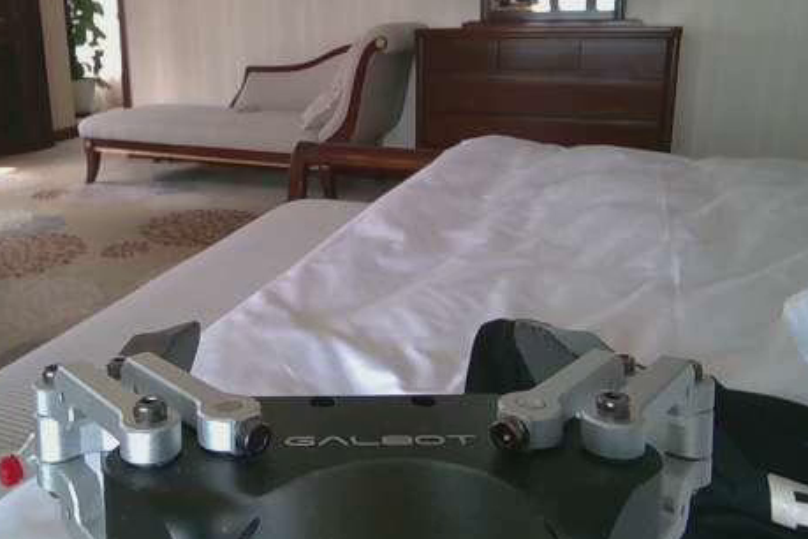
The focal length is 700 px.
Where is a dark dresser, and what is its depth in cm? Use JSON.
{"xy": [558, 83], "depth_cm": 309.0}
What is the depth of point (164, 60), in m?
4.411
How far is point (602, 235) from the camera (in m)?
1.050
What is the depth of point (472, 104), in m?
3.254
